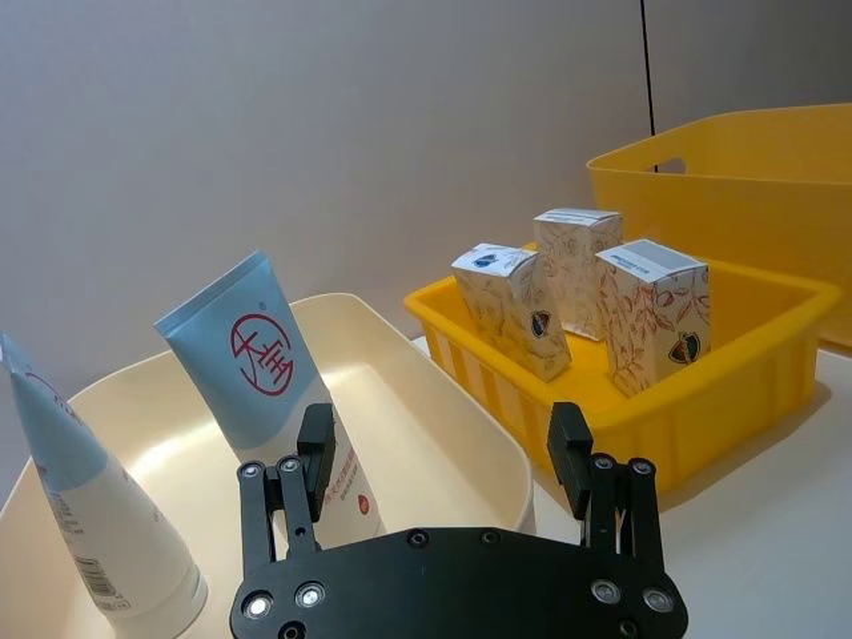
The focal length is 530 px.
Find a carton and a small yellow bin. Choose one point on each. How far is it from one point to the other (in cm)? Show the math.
Carton: pixel (655, 289), depth ≈ 28.0 cm
Small yellow bin: pixel (732, 396), depth ≈ 27.0 cm
Offset across the image ≈ 6.7 cm
Depth offset = 28.0 - 27.0 = 1.0 cm
Distance = √(offset across the image² + depth offset²) = √(6.7² + 1.0²) = 6.8 cm
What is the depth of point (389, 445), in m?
0.38
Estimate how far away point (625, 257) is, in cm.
31.4
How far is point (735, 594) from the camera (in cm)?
22.5
